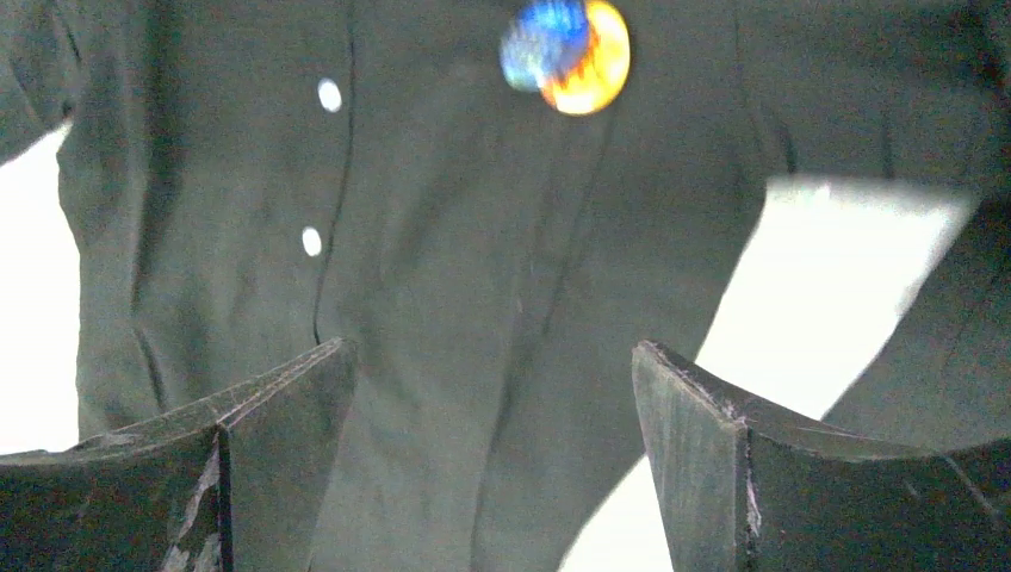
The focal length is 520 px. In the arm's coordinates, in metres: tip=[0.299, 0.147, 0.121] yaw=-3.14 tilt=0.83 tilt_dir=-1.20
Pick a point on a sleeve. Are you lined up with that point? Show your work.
Sleeve: pixel (39, 60)
Spot straight below the gripper: (588, 298)
Error right in the image: about -0.381 m
Error up in the image: about 0.149 m
Image right, in the arm's axes = (cos(yaw), sin(yaw)) = (cos(-3.14), sin(-3.14)) = (-1.000, -0.002)
Image up, in the arm's axes = (-sin(yaw), cos(yaw)) = (0.002, -1.000)
Move = error right * image right + error up * image up = -0.381 * (-1.000, -0.002) + 0.149 * (0.002, -1.000) = (0.381, -0.148) m
Target = tip + move = (0.299, 0.147) + (0.381, -0.148) = (0.680, -0.001) m
Distance to move = sqrt(0.381^2 + (-0.148)^2) = 0.409 m
Lined up (within 0.02 m)? 0.409 >= 0.02, so no
